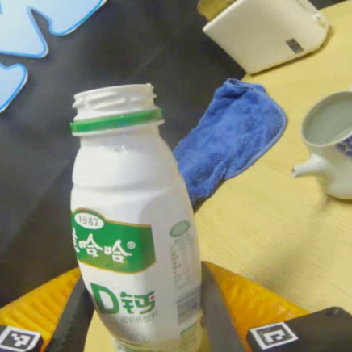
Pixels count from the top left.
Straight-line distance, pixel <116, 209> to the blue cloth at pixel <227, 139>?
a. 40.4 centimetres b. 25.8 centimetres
a. 40.4 centimetres
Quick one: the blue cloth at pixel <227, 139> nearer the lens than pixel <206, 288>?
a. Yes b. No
b. No
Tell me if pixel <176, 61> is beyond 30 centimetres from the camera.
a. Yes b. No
a. Yes
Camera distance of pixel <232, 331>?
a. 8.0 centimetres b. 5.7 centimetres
a. 8.0 centimetres
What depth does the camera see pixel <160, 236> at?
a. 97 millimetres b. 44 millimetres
a. 97 millimetres
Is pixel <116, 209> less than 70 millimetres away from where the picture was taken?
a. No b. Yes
a. No
